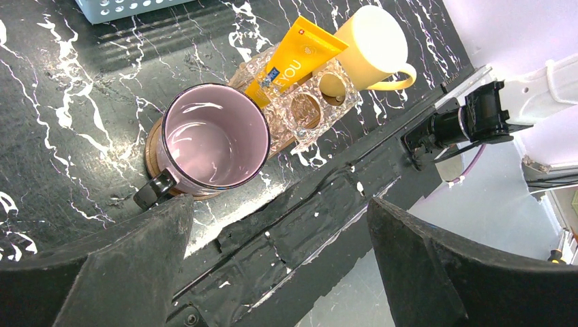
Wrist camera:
I need to know whether the yellow cup is less than 20 centimeters from the hand's fingertips.
(A) Yes
(B) No

(B)

What lateral offset do the fingertips have to make up to be aligned with the purple mug?
(A) 7.2 centimeters to the left
(B) 7.2 centimeters to the right

(A)

What's the sideways correction so the jaws line up with the yellow toothpaste tube?
(A) 2.3 centimeters to the left
(B) 2.3 centimeters to the right

(B)

From this vantage point, how far off is the purple mug?
(A) 31.1 centimeters
(B) 18.1 centimeters

(A)

